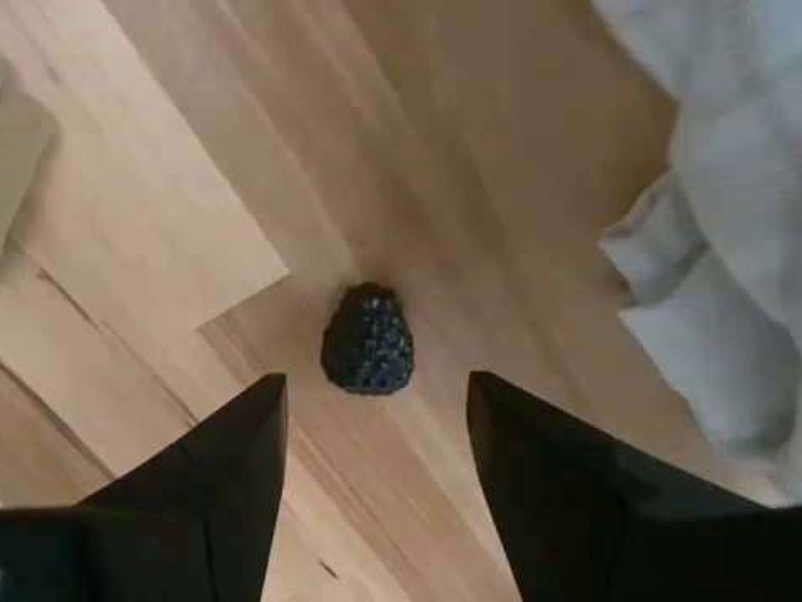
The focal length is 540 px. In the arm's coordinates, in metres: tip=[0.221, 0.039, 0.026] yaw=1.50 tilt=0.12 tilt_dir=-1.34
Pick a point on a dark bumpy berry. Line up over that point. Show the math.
Dark bumpy berry: pixel (370, 340)
Going straight down, the gripper lands at: (387, 344)
Gap right in the picture ≈ -0.004 m
Gap up in the picture ≈ 0.001 m
Picture right, in the arm's axes = (cos(yaw), sin(yaw)) = (cos(1.50), sin(1.50)) = (0.071, 0.997)
Picture up, in the arm's axes = (-sin(yaw), cos(yaw)) = (-0.997, 0.071)
Move = gap right × picture right + gap up × picture up = -0.004 × (0.071, 0.997) + 0.001 × (-0.997, 0.071) = (-0.001, -0.004) m
Goal = tip + move = (0.221, 0.039) + (-0.001, -0.004) = (0.220, 0.035) m
Length of the move = √((-0.001)² + (-0.004)²) = 0.004 m
Lined up to begin with (within 0.02 m)? 0.004 < 0.02, so yes
